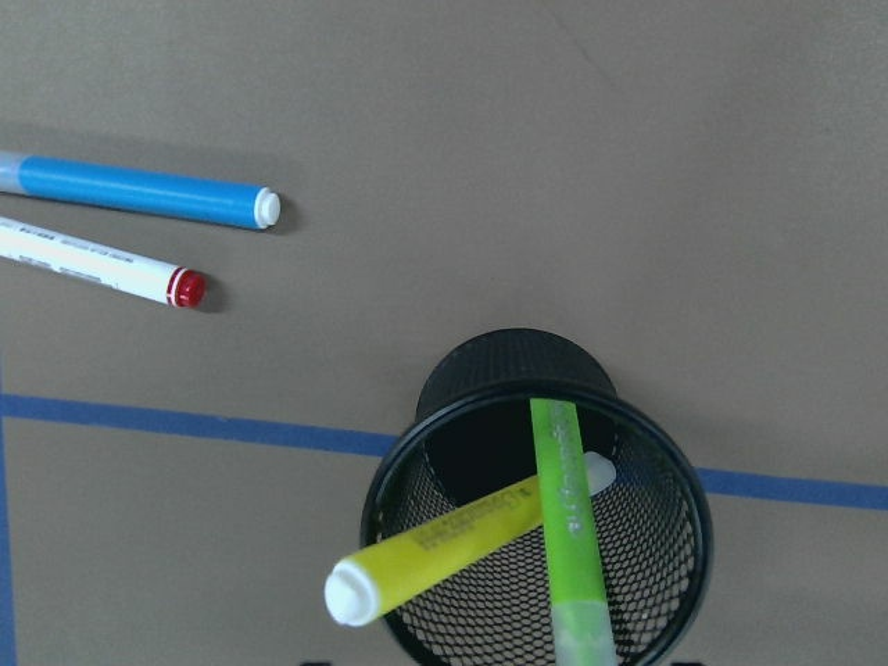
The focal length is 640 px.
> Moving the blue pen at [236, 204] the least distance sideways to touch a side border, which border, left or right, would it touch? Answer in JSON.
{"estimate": "left"}
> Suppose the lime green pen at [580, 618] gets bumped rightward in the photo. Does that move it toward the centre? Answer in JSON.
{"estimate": "no"}
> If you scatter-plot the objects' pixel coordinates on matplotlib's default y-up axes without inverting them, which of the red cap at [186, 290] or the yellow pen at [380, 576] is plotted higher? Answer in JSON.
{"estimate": "the yellow pen"}
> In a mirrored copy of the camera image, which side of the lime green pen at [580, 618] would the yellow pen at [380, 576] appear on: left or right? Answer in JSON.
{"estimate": "right"}
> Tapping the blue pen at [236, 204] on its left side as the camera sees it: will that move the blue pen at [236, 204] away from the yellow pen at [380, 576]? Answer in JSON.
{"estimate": "no"}
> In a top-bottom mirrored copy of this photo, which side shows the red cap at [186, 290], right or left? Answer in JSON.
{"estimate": "left"}
